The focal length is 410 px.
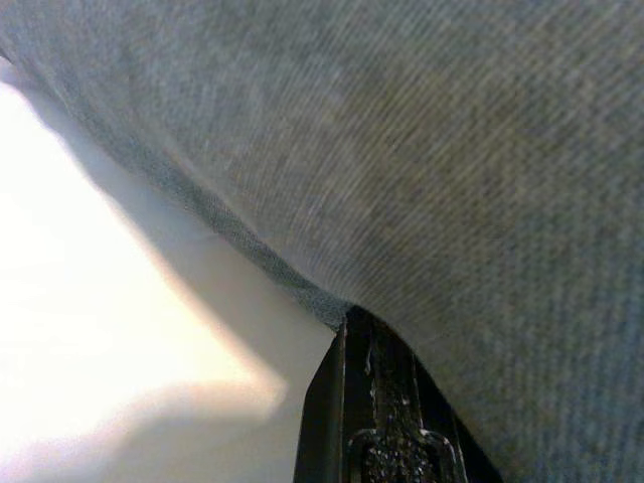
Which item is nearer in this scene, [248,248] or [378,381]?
[378,381]

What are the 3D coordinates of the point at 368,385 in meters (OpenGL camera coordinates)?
(0.007, -0.024, -0.067)

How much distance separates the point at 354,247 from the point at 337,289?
0.037 feet

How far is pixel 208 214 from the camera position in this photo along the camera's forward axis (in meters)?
0.118

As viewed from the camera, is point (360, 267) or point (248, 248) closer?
point (360, 267)

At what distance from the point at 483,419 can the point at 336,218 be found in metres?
0.040

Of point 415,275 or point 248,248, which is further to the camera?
point 248,248

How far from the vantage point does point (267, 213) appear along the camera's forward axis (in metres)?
0.071

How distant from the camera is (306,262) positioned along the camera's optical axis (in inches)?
2.85

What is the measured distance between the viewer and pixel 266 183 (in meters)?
0.067

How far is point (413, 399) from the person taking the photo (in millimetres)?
65

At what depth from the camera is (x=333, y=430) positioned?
0.064 metres

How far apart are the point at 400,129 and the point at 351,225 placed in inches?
0.62

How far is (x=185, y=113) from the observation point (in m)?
0.071

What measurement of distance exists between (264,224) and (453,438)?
1.84 inches

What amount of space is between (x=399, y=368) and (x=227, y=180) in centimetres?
4.4

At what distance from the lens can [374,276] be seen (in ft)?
0.215

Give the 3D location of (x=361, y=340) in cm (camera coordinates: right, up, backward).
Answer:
(0.6, -1.8, -7.1)

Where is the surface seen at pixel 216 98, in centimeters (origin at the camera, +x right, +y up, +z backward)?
(-1.8, 2.3, -6.6)

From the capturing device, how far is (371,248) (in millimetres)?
63
